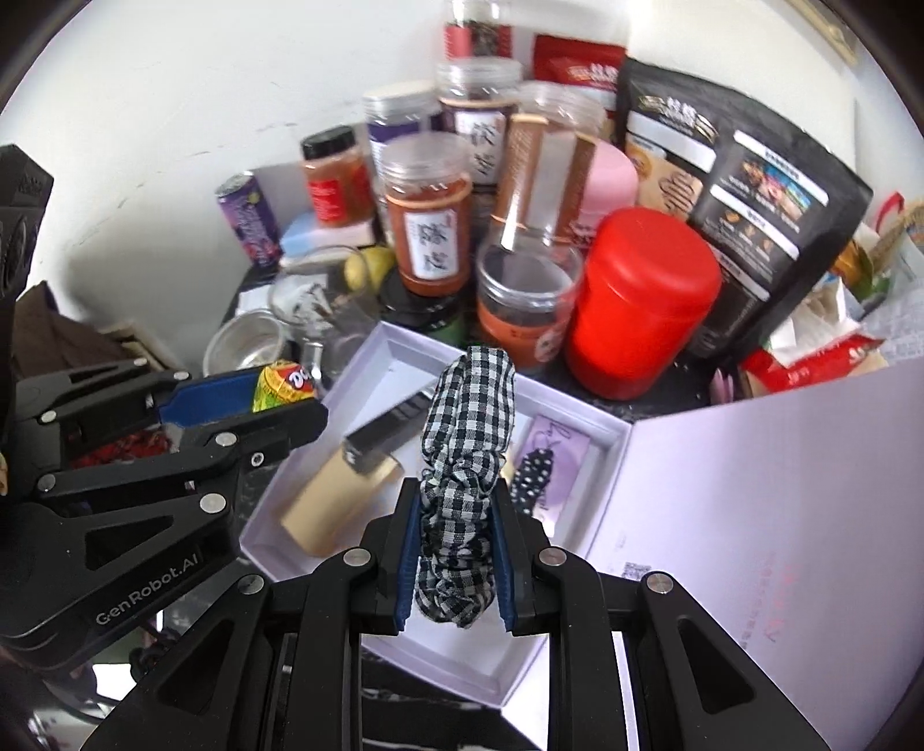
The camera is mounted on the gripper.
I'm about to grab the black-and-white checked scrunchie. How wide is it in cm? Number only.
Answer:
2.2
How far does the camera sit from the black-and-white checked scrunchie in cm? Number only.
Answer:
11.4
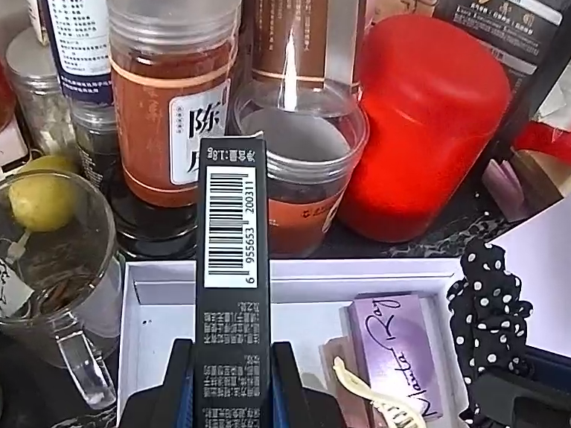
I'm about to grab the white barcode label at column 231, row 193. How wide is it in cm? Number only.
Answer:
1.3
How far does the camera sit from the slim black barcoded carton in cm? Number only.
Answer:
10.3
